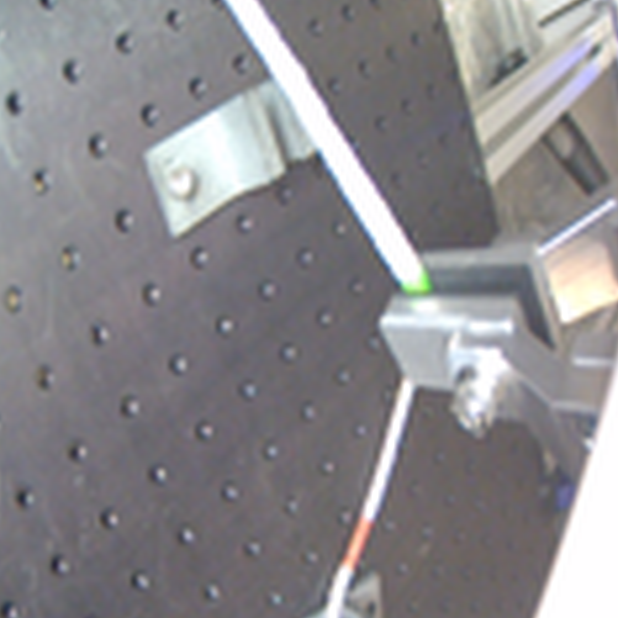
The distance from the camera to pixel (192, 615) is 22.9 cm.
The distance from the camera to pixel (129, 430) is 21.3 cm.
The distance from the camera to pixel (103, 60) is 20.4 cm.
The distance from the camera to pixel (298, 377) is 26.4 cm.
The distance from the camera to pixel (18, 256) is 18.6 cm.
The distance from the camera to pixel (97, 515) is 20.4 cm.
